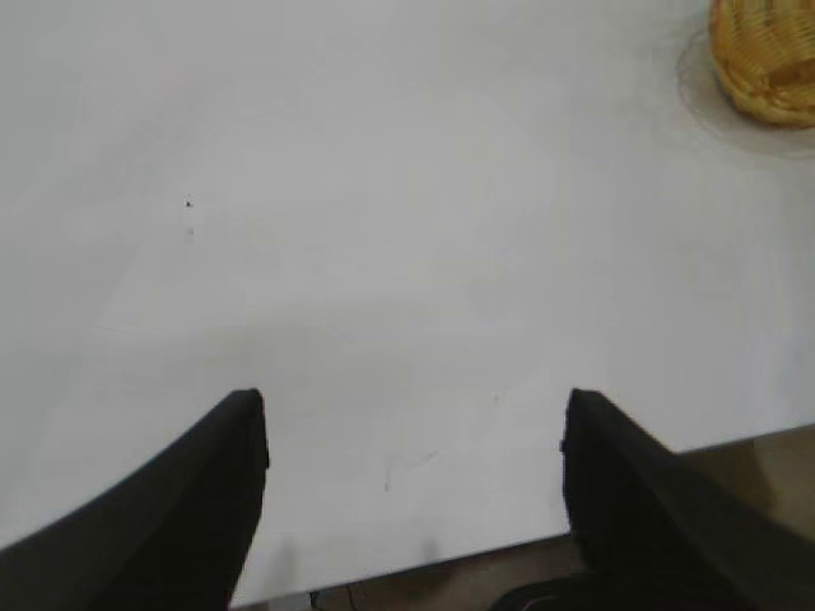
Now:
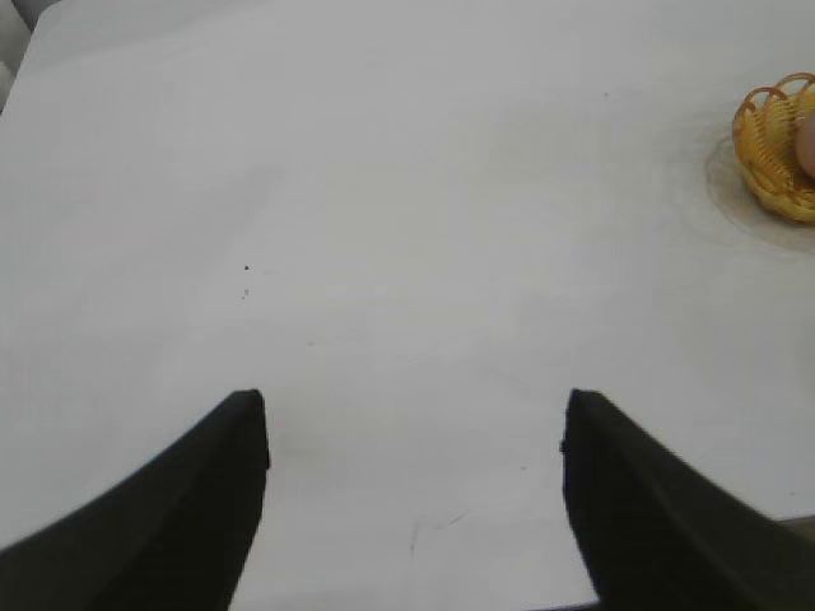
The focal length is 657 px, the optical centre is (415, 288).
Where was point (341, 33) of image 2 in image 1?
out of view
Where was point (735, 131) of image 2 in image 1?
[710, 25]
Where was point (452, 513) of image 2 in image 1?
[423, 451]
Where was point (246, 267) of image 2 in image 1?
[186, 205]
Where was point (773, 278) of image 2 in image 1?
[746, 185]
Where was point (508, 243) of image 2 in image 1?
[471, 160]
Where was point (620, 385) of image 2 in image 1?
[591, 308]
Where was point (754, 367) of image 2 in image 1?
[726, 281]
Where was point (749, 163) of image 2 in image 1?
[724, 61]
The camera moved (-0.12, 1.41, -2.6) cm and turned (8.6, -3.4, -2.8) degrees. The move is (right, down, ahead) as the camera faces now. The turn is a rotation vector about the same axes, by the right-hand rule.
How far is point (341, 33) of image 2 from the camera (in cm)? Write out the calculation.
Match in image 1: out of view, so can't triangulate
Estimated depth ≈ 56.6 cm
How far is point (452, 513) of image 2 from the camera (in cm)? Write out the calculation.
Match in image 1: (423, 451)
Lens distortion: small
With the camera's turn undone = (423, 451) rotated by (-8.6, 3.4, 2.8) degrees = (453, 562)
Parallax in y = 562 - 513 = 49 px
Pixels from centre = 562 - 288 = 274 px
Depth = (focal length * move down - pixels from centre * move ahead) / parallax = (657 * 1.41 - 274 * (-2.6)) / 49 = (926.37 - (-712.4)) / 49 = 1638.77 / 49 = 33.4 cm
